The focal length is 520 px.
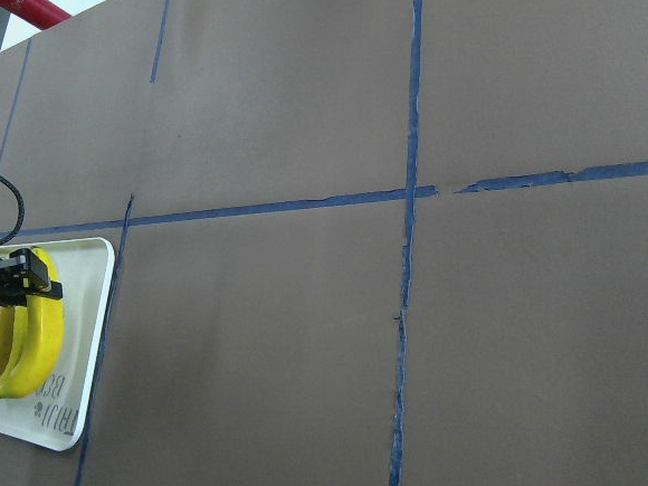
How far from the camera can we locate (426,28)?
498mm

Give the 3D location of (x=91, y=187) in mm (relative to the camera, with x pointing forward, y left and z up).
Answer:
(741, 338, 81)

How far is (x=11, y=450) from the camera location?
0.686 metres

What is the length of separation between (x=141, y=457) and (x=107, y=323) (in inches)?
6.79

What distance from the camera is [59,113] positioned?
0.845 metres

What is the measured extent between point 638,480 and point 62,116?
0.883m

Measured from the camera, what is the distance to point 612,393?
34.9 centimetres

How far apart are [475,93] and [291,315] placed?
0.867 ft

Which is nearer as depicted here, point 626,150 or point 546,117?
point 626,150

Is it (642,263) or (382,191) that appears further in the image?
(382,191)

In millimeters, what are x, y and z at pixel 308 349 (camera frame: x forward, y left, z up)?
(481, 14, -98)

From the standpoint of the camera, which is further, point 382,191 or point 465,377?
point 382,191

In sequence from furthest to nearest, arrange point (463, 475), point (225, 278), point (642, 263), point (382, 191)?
point (225, 278)
point (382, 191)
point (463, 475)
point (642, 263)

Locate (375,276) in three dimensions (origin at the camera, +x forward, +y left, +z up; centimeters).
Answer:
(46.2, -4.6, -3.0)

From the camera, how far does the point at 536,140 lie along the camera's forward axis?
41.5 centimetres

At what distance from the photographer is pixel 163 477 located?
536 millimetres

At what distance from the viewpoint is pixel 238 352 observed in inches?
20.62

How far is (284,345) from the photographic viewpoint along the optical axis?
49.6 cm

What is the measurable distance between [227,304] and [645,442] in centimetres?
37.8

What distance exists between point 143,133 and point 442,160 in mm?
439

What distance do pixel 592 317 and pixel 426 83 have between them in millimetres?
251

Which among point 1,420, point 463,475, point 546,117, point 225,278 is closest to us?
point 463,475

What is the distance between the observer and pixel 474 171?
0.437 metres
